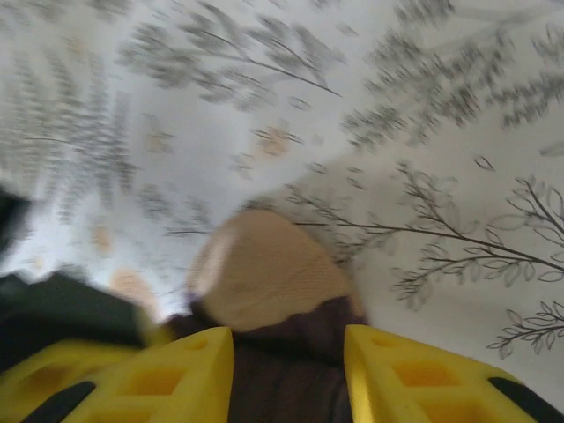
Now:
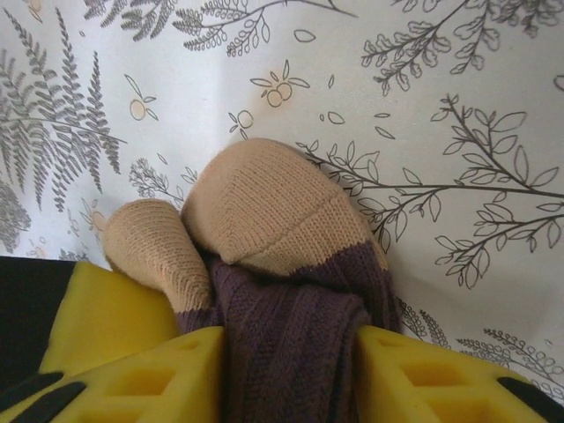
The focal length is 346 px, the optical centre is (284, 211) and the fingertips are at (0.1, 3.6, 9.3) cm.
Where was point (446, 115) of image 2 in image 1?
[402, 175]
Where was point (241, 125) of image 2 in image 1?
[244, 166]
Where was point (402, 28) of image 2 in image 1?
[372, 109]
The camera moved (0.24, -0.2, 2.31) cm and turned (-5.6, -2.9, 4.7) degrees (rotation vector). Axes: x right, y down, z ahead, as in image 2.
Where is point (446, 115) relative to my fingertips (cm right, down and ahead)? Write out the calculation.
Same point in image 1: (402, 175)
Lens distortion: small
Corrected for the turn = (402, 175) rotated by (5.6, 2.9, -4.7) degrees = (419, 129)
Parallax in x = 419 − 446 = -27 px
Pixels from centre = 419 − 284 = 135 px
Depth = (focal length × move right − pixels from centre × move ahead) / parallax = (346 × 0.24 − 135 × 2.31) / (-27) = (83.04 − 311.85) / (-27) = -228.81 / (-27) = 8.5 cm
Right of the camera = (x − centre x) × depth / focal length = (446 − 284) × 8.5 / 346 = 4.0 cm
Down from the camera = (y − centre y) × depth / focal length = (115 − 211) × 8.5 / 346 = -2.4 cm
From the fingertips = (right, down, depth) − fingertips = (4.0, -2.4, 8.5) − (0.1, 3.6, 9.3) = (3.9, -6.0, -0.8) cm
Between the fingers? no
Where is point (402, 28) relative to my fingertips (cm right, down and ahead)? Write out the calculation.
Same point in image 1: (372, 109)
Lens distortion: small
Corrected for the turn = (372, 109) rotated by (5.6, 2.9, -4.7) degrees = (384, 61)
Parallax in y = 61 − 28 = 33 px
Pixels from centre = 61 − 211 = -150 px
Depth = (focal length × move down − pixels from centre × move ahead) / parallax = (346 × (-0.2) − (-150) × 2.31) / 33 = (-69.2 − (-346.5)) / 33 = 277.3 / 33 = 8.4 cm
Right of the camera = (x − centre x) × depth / focal length = (402 − 284) × 8.4 / 346 = 2.9 cm
Down from the camera = (y − centre y) × depth / focal length = (28 − 211) × 8.4 / 346 = -4.4 cm
From the fingertips = (right, down, depth) − fingertips = (2.9, -4.4, 8.4) − (0.1, 3.6, 9.3) = (2.8, -8.0, -0.9) cm
Between the fingers? no
